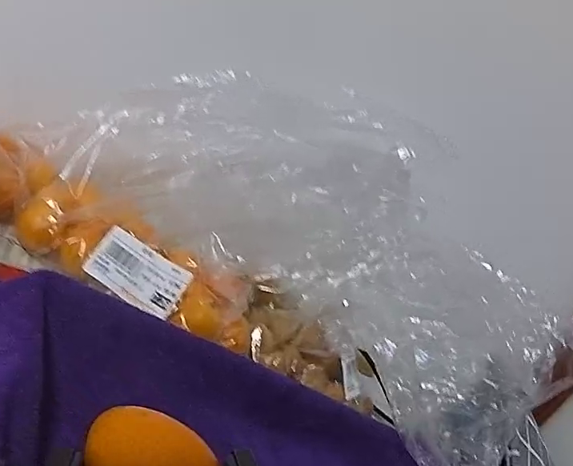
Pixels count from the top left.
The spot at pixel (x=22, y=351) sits 6 inches from the camera.
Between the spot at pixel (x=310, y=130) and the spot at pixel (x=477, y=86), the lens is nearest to the spot at pixel (x=310, y=130).
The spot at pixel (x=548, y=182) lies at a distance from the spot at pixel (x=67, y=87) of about 20 inches.
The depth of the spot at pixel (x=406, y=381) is 14 inches.
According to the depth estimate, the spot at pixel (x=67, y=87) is 13 inches from the camera.
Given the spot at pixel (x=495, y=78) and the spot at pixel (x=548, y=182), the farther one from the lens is the spot at pixel (x=548, y=182).
